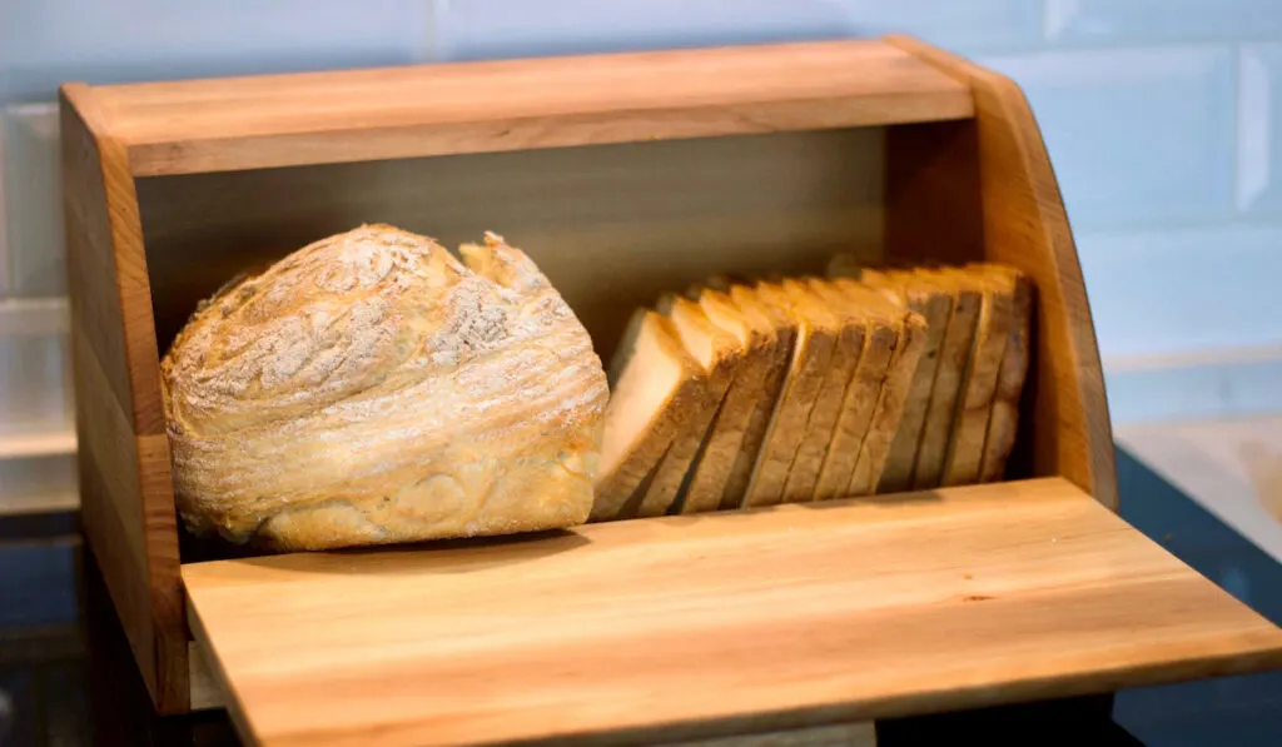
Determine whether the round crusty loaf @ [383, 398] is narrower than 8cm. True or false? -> false
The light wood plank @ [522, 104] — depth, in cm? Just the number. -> 112
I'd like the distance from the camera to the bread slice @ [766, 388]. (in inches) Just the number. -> 44
